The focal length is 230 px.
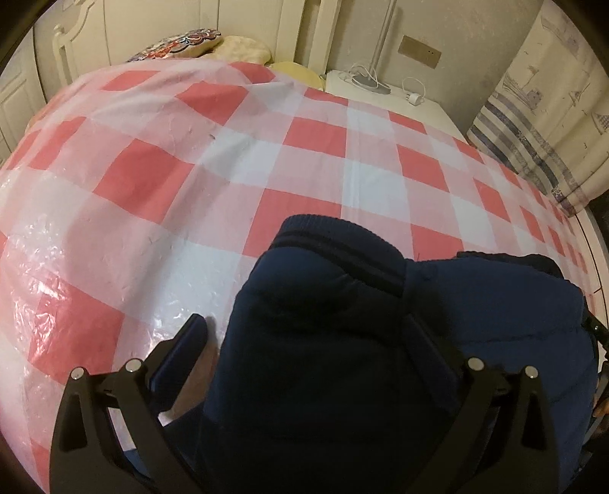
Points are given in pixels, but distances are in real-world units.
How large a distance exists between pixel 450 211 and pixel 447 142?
154mm

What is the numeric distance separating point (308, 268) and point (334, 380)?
0.156ft

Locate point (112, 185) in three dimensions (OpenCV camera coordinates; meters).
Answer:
(-0.122, -0.041, 0.109)

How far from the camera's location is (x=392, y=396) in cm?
8.1

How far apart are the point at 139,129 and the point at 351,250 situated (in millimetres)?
175

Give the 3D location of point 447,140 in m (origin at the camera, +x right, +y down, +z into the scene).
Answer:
(0.206, -0.156, 0.263)

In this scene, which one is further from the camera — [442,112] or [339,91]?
[442,112]

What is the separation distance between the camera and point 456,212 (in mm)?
188

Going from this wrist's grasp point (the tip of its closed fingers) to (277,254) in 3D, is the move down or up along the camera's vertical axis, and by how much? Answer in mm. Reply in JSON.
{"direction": "up", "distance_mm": 33}

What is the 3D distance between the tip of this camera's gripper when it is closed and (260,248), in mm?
45

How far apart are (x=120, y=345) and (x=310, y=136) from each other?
0.727 feet

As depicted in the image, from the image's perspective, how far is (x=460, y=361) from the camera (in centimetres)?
6.4

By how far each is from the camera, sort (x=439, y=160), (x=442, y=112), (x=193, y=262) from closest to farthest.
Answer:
(x=193, y=262) → (x=439, y=160) → (x=442, y=112)

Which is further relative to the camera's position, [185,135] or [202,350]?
[185,135]

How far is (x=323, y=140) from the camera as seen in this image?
203 millimetres

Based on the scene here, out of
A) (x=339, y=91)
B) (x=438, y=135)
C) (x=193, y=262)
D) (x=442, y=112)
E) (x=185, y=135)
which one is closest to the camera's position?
(x=193, y=262)

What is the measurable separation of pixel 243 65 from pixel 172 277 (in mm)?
272

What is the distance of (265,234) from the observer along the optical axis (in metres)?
0.145

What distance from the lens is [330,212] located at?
6.34 inches

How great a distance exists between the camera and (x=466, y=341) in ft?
0.302

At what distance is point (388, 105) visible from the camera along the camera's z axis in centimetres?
61.0

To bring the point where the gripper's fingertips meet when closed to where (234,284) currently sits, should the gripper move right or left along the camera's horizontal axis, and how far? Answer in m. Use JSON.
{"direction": "left", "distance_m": 0.038}

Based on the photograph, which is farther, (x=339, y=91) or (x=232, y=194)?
(x=339, y=91)

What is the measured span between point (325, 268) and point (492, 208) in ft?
0.818

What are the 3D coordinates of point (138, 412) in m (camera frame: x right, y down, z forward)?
(-0.045, 0.044, 0.040)

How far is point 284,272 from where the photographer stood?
0.094 m

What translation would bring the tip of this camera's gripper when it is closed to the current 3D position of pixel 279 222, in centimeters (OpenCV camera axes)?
(-1.5, -5.3, 2.1)
